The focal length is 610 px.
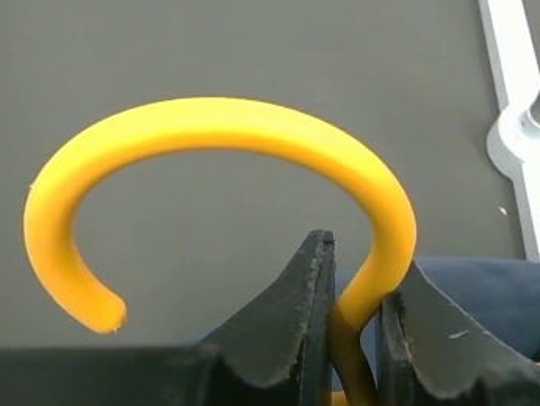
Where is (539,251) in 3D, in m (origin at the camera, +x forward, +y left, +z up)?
(0.368, -0.169, -0.031)

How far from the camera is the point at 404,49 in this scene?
1.560 feet

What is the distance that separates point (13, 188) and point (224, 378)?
403 millimetres

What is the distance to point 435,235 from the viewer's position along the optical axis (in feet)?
1.288

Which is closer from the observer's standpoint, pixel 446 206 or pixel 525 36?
pixel 446 206

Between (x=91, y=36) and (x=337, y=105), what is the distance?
0.195 metres

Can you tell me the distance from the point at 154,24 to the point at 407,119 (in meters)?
0.212

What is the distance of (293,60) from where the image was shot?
46.8 centimetres

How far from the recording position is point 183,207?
405mm

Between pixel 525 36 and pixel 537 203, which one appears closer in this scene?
pixel 537 203

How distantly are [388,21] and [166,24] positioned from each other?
17.9 centimetres

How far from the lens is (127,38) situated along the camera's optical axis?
47.8cm

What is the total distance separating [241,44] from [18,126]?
16.9 centimetres

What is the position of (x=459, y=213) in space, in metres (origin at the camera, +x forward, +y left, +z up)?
(0.401, -0.128, -0.008)

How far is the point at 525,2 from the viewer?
1.656ft

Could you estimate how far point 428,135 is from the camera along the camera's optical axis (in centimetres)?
43.3

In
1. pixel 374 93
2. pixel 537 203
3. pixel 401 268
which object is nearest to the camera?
pixel 401 268

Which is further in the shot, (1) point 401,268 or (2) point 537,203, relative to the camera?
(2) point 537,203

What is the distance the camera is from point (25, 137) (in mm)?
432

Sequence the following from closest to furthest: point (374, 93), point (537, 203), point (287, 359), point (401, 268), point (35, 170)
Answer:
1. point (287, 359)
2. point (401, 268)
3. point (537, 203)
4. point (35, 170)
5. point (374, 93)

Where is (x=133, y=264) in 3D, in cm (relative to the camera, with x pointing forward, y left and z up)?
(38.5, 8.1, -3.6)

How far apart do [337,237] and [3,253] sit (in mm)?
201

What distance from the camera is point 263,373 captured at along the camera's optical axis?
67mm
